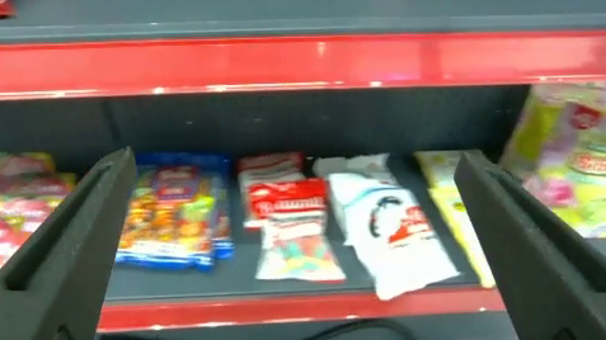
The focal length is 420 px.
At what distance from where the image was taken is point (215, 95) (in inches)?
26.76

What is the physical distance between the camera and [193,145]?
0.740 m

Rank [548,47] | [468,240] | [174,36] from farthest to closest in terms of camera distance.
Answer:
[468,240], [548,47], [174,36]

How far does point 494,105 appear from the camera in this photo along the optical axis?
30.52 inches

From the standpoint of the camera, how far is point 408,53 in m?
0.330

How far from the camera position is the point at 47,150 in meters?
0.705

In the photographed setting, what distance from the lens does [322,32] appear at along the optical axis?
31.8 cm

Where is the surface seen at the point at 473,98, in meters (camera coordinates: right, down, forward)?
(0.293, -0.123, 0.757)

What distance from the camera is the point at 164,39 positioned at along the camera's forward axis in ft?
1.001

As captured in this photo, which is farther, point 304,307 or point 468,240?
point 468,240

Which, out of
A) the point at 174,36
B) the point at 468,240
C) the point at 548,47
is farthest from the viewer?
the point at 468,240

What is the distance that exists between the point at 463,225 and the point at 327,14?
0.475 m

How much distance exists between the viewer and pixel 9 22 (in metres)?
0.318

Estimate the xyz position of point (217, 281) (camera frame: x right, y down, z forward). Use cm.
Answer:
(-12.5, 16.4, 59.8)

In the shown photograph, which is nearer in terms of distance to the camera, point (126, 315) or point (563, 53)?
point (563, 53)

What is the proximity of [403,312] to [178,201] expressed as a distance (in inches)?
15.14

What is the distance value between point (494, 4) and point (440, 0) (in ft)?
0.141

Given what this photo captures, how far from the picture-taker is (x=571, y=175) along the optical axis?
68.1cm

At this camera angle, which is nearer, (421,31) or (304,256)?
(421,31)

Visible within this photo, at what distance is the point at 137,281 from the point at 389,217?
0.385 meters

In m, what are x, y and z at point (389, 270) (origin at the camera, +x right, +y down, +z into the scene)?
(0.121, 0.145, 0.602)

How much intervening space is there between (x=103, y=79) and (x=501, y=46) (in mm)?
304

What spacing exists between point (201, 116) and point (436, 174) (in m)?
0.428
